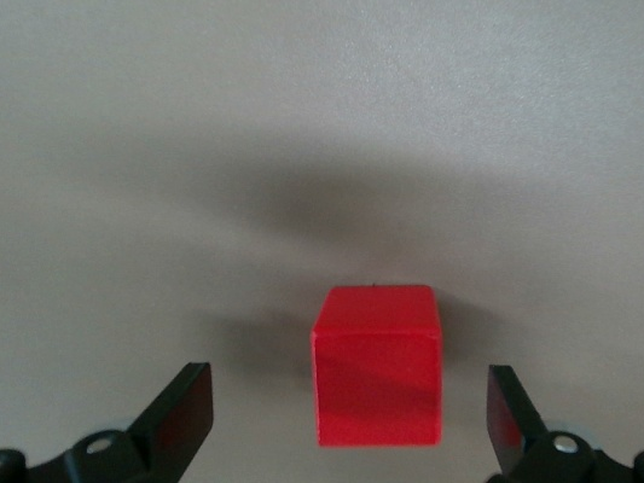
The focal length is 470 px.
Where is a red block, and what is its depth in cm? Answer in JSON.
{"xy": [375, 338], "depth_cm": 15.7}
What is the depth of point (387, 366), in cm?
15.9
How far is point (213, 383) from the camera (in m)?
0.22
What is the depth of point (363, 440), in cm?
16.5
